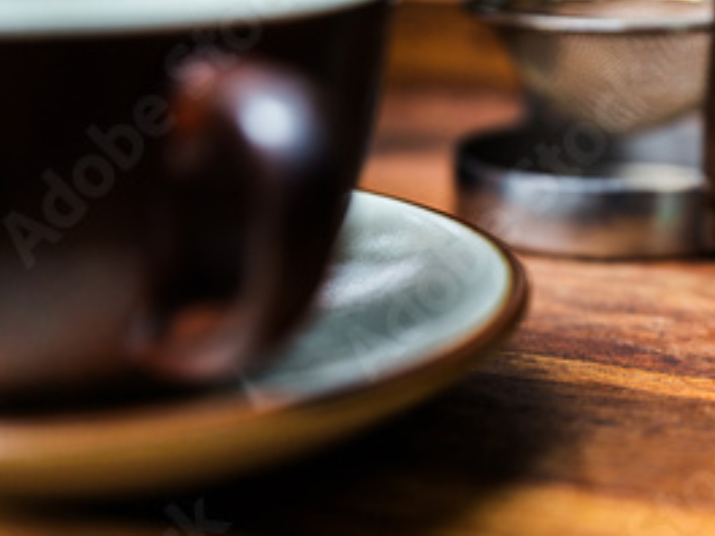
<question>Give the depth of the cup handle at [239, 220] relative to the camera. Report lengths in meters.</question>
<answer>About 0.314 meters</answer>
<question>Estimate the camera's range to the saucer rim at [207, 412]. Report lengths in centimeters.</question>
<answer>About 30.4 centimeters</answer>
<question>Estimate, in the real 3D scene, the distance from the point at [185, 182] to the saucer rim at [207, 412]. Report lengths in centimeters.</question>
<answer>About 3.1 centimeters</answer>
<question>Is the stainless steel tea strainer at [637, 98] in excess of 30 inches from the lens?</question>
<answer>No</answer>
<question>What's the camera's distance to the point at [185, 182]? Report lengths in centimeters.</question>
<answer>About 31.3 centimeters</answer>
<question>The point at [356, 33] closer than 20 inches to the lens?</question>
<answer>Yes</answer>
